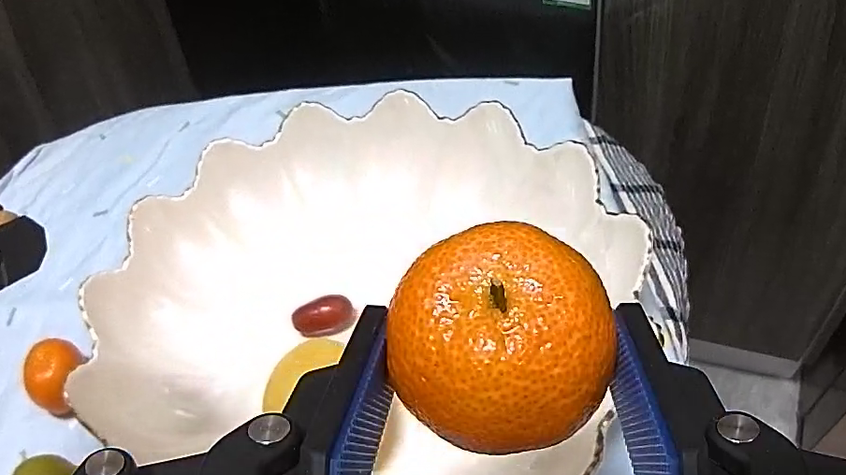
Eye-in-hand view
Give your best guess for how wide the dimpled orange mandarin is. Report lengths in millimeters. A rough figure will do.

42

